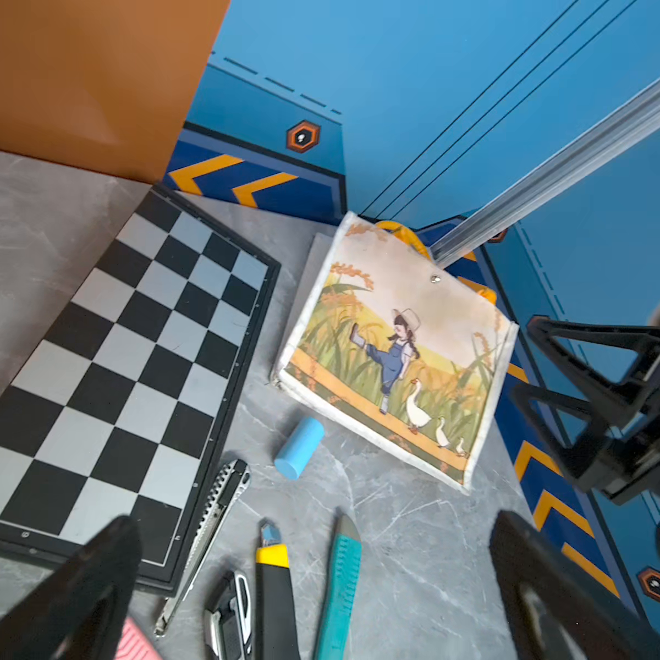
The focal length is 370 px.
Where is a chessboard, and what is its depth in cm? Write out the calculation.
Location: (97, 441)
Endpoints: (31, 354), (211, 481)
Span in pixels = √((211 − 31)² + (481 − 354)²) = 220 px
Real span ≈ 15.9 cm
Distance from the camera = focal length × real span ÷ span in pixels = 370 × 15.9 ÷ 220 = 26.7 cm
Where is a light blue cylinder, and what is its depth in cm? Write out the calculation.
Location: (295, 455)
Endpoints: (283, 474), (316, 420)
Span in pixels = √((316 − 283)² + (474 − 420)²) = 63 px
Real span ≈ 6.3 cm
Distance from the camera = focal length × real span ÷ span in pixels = 370 × 6.3 ÷ 63 = 37.0 cm
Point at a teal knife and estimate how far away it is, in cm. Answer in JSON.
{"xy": [342, 576], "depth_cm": 36.4}
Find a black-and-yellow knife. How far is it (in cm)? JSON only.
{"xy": [276, 617], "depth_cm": 31.1}
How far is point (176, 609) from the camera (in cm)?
28.0
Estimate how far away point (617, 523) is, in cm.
59.3
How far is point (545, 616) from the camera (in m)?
0.081
